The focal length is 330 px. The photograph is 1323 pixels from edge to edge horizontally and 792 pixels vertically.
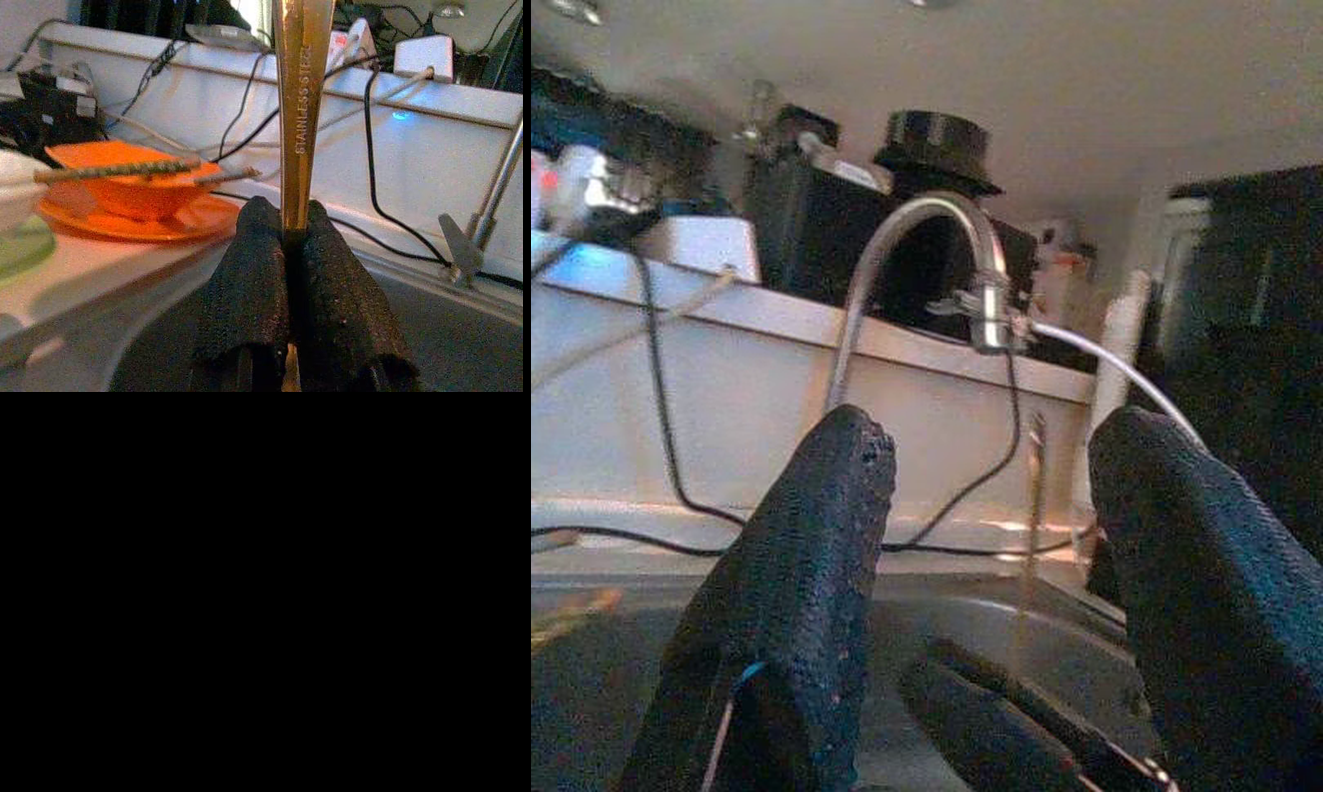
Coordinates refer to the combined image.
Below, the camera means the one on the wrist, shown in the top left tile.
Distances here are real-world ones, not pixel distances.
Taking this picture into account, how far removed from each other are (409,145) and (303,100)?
1.375 feet

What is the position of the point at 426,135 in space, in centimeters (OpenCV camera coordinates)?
(22.2, -7.5, 43.2)

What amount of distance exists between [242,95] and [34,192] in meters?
0.38

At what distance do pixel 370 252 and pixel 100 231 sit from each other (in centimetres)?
32.6

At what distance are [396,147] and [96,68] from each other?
600 millimetres

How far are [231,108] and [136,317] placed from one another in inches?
15.29

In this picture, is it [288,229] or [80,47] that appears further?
[80,47]

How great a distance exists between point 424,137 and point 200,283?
34.3 cm

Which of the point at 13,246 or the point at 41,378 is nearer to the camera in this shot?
the point at 41,378

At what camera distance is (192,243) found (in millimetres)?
342

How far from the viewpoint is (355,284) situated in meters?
0.06

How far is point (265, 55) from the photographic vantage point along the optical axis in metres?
0.51

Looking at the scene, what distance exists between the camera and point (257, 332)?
5.5cm

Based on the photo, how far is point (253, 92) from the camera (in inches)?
20.27

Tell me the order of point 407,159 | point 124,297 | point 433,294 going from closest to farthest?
point 124,297, point 433,294, point 407,159

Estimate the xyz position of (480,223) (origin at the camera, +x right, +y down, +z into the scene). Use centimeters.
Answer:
(26.0, 3.7, 38.4)

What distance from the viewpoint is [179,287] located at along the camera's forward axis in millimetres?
266

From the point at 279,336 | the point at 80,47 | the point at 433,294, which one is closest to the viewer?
the point at 279,336

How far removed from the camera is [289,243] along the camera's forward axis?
7.9 centimetres

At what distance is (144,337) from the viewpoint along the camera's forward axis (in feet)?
0.71

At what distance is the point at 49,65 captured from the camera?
72.4cm

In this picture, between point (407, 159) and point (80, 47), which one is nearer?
point (407, 159)

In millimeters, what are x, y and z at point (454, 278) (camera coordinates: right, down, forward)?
(238, 105, 399)
